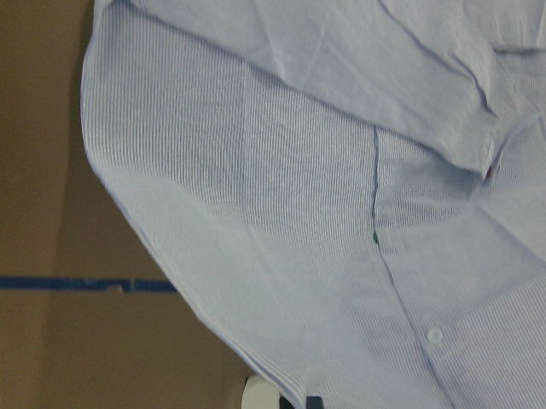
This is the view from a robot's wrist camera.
Find the depth of point (504, 152). Answer: It's about 39.1 centimeters away.
Judge whether point (153, 372) lies more than 70 centimeters away from the camera. Answer: nope
What's the depth of point (188, 105) in this frame? Answer: Maybe 31.0 centimeters.
depth from camera for point (140, 375) Answer: 32.8 centimeters or so.
